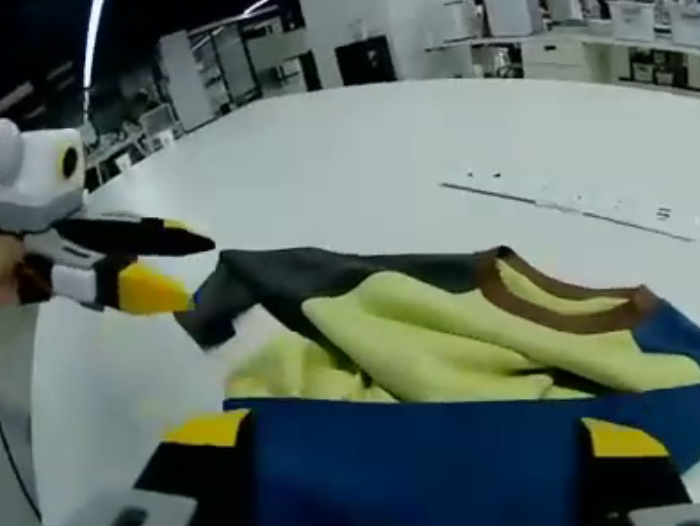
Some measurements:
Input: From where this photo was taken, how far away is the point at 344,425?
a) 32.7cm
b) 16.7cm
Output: b
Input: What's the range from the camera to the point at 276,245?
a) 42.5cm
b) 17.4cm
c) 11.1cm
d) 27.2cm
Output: a
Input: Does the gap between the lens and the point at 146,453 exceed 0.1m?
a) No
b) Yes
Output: b
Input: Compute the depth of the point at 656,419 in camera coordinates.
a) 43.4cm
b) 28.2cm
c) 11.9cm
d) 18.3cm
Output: c
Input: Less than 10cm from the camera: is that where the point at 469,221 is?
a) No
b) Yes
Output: a
